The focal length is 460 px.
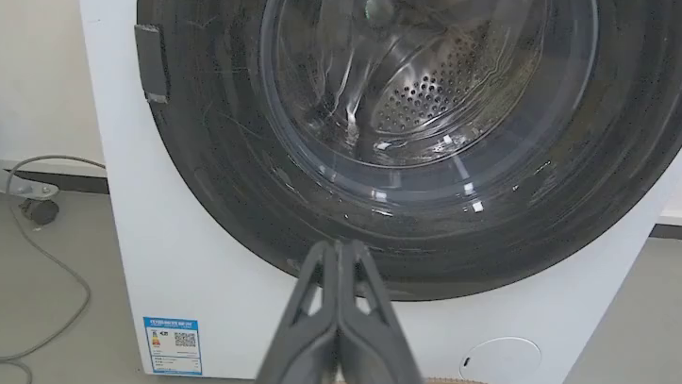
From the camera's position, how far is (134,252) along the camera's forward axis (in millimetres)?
530

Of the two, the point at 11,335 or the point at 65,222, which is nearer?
the point at 11,335

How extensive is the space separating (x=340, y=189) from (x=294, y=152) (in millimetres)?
65

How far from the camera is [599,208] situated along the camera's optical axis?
0.463m

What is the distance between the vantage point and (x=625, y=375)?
756 millimetres

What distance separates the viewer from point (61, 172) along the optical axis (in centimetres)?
107.7

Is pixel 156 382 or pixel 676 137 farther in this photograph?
pixel 156 382

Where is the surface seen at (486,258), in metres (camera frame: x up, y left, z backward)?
(-0.072, -0.157, -0.494)

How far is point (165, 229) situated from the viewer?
0.516 meters

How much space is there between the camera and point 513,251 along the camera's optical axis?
1.609 feet

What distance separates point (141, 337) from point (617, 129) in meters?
0.603

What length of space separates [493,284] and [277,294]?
0.834 ft

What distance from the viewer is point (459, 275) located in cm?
50.1

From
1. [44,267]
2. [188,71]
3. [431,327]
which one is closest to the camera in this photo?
[188,71]

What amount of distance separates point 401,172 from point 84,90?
0.782 metres

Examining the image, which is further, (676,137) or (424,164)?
(424,164)

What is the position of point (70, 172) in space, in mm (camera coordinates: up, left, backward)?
(44, 626, -1077)

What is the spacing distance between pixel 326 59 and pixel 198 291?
1.018ft

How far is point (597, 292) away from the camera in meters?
0.575

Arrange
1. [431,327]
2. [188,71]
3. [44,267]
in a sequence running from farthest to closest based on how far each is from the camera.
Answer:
[44,267] → [431,327] → [188,71]

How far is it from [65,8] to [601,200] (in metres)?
0.985

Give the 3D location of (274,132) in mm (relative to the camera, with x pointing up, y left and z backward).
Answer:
(58, 68, -473)

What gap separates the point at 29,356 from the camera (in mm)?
683
